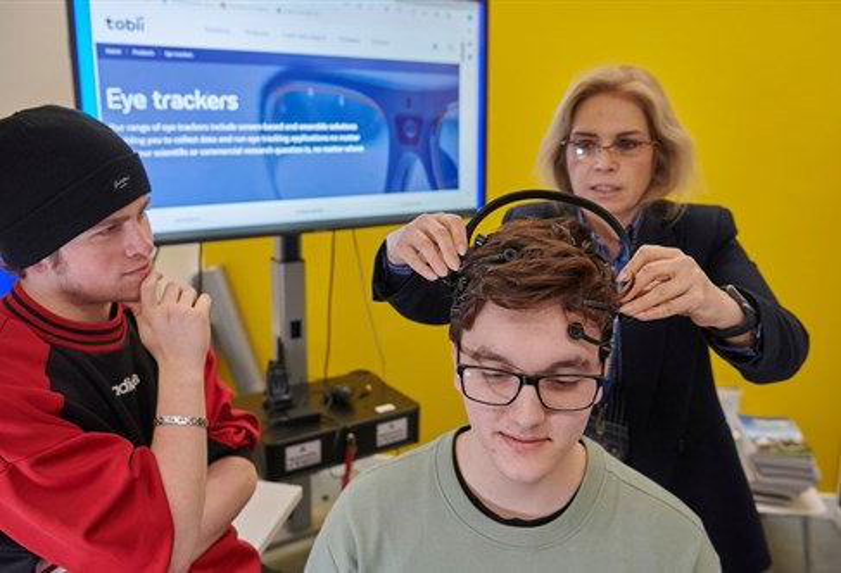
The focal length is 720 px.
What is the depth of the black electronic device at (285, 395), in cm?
208.6
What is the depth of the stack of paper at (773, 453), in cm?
241.2
